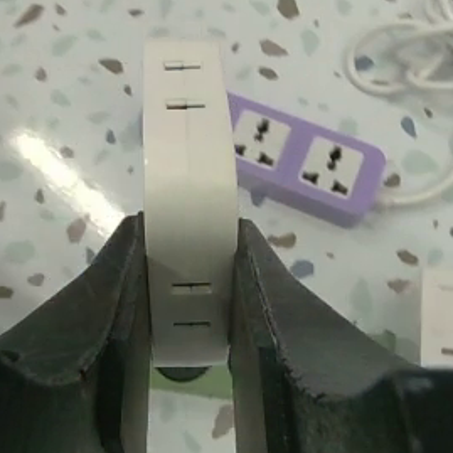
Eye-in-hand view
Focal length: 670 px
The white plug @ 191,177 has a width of 0.017 m.
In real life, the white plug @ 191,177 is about 0.069 m long.
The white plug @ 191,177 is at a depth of 0.125 m.
